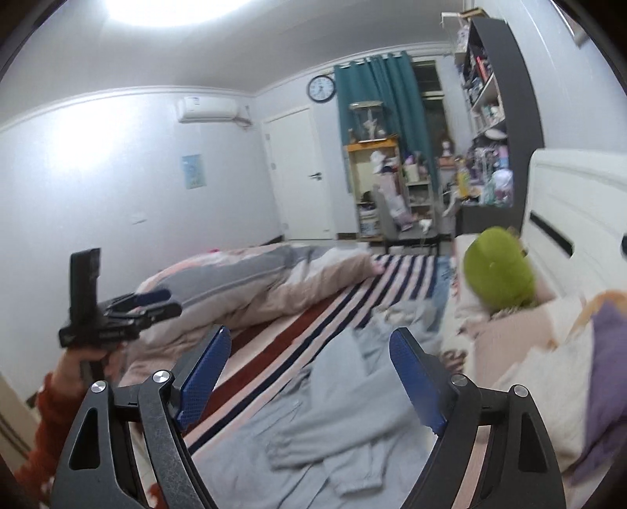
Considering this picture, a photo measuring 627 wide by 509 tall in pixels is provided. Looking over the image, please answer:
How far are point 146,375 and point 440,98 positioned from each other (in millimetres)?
3510

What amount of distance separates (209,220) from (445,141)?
308.5 cm

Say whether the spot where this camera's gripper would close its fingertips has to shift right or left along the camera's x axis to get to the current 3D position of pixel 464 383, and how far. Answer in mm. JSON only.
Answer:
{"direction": "right", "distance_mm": 57}

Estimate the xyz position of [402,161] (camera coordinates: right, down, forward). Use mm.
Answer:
(1100, -1223, 2482)

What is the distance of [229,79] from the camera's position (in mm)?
2407

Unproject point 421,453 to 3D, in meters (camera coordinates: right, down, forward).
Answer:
(0.238, 0.396, 0.354)

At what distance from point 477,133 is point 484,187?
118.3cm

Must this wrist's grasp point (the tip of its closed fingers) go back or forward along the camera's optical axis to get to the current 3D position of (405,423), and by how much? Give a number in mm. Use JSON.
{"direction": "forward", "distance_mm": 307}

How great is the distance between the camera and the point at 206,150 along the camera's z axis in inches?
104.46

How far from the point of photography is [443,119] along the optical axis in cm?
217.4

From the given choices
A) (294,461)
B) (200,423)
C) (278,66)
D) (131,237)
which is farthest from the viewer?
(278,66)

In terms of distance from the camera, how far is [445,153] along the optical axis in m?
2.33

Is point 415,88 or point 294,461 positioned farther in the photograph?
point 415,88

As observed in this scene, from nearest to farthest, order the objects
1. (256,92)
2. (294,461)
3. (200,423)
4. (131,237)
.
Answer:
1. (294,461)
2. (200,423)
3. (131,237)
4. (256,92)

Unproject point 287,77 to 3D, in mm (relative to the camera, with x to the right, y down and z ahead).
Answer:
(-316, -2792, 2757)

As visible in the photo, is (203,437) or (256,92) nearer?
(203,437)

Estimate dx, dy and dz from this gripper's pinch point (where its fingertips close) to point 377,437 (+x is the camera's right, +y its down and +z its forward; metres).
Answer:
(0.152, 0.346, 0.294)

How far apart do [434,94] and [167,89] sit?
3229 millimetres

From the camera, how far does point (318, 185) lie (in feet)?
10.92

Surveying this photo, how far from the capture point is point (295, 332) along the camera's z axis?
890 millimetres

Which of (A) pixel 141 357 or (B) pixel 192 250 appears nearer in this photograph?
(A) pixel 141 357

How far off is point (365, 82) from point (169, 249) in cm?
308.6

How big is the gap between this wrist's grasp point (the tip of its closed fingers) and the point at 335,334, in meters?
0.74

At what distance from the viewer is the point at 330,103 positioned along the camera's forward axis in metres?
2.71

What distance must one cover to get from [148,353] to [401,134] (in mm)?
3010

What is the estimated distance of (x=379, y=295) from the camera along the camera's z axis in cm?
102.3

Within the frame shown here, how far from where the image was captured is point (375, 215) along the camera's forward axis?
110.68 inches
